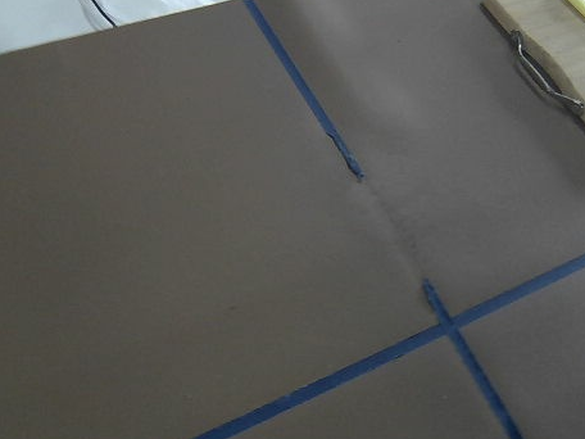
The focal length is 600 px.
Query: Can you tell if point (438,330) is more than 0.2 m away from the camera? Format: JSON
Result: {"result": true}
